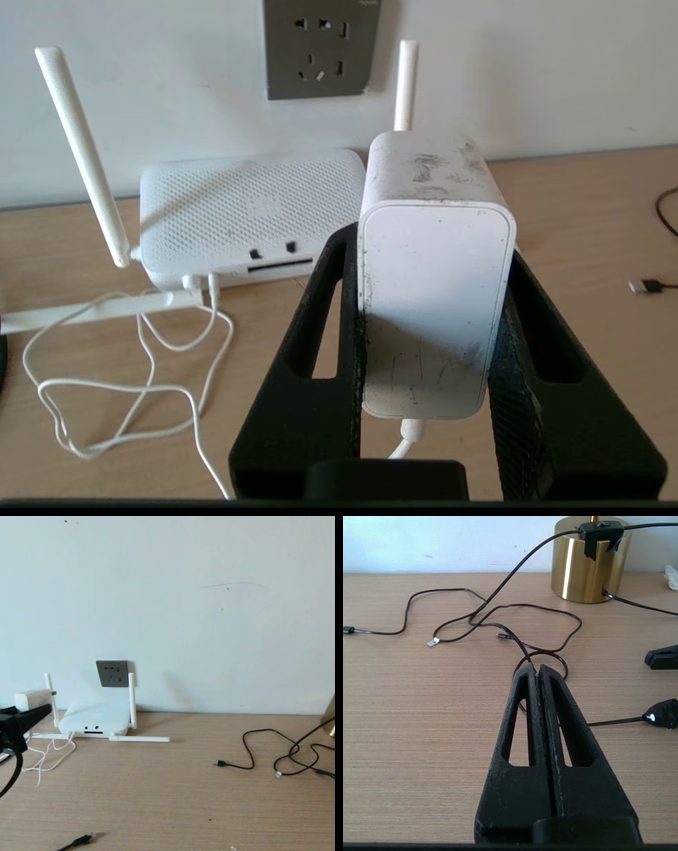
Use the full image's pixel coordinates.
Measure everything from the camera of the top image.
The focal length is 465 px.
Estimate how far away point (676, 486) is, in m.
0.359
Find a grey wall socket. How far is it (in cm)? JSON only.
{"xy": [322, 47], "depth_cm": 36.6}
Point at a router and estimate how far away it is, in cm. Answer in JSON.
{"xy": [250, 206], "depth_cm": 41.5}
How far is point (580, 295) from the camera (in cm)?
45.5
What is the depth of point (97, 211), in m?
0.356
